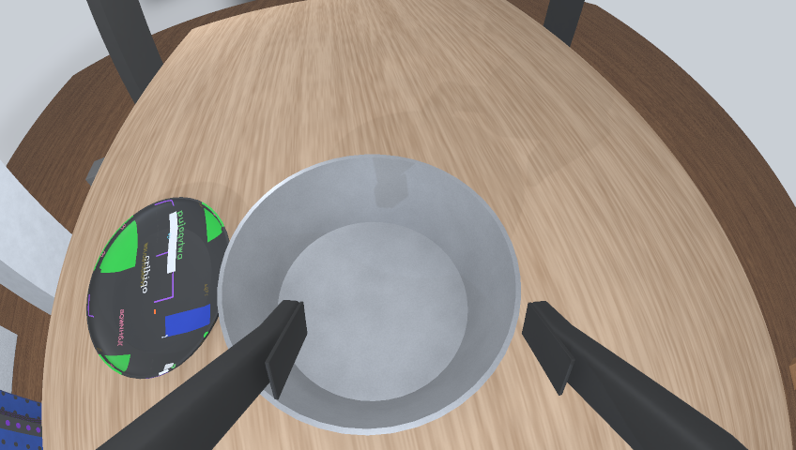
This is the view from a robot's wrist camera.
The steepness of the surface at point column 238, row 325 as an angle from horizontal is 76 deg.
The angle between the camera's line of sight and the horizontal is 57 deg.
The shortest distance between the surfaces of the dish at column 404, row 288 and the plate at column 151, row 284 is 28 mm.
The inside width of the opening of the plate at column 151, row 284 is 138 mm.
